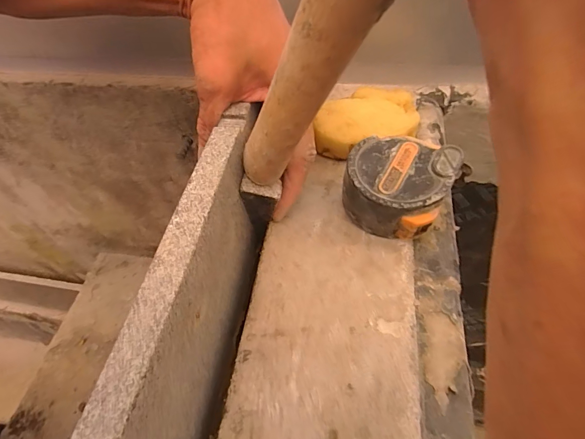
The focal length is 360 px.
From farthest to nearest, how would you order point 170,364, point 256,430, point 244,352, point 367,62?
point 367,62 > point 244,352 > point 256,430 > point 170,364

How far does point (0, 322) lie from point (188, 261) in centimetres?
149.1

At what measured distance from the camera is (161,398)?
149 mm

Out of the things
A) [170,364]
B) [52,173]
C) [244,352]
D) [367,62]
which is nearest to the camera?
[170,364]

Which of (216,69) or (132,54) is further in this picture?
(132,54)

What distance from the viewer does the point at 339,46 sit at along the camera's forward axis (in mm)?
126

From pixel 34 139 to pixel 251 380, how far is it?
19.99 inches

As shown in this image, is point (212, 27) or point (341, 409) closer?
point (341, 409)

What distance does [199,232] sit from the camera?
0.176 m

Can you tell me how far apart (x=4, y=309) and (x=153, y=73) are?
1.201 m

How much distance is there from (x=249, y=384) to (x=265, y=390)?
0.010 metres

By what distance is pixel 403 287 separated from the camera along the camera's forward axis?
9.26 inches

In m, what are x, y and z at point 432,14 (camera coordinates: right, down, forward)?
(0.119, -0.175, 0.314)

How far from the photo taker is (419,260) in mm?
246

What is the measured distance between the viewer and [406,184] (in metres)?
0.234

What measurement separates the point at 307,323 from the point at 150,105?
324 mm

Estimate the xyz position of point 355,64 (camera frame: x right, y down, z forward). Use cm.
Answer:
(6.2, -15.4, 36.0)

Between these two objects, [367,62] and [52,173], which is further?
[52,173]

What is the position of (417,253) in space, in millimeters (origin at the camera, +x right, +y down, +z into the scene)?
(84, 23, 249)

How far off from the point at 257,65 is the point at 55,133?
1.305 feet

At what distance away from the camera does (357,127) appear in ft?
0.946

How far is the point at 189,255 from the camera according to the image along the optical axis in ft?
0.550

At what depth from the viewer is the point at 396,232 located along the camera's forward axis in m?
0.243
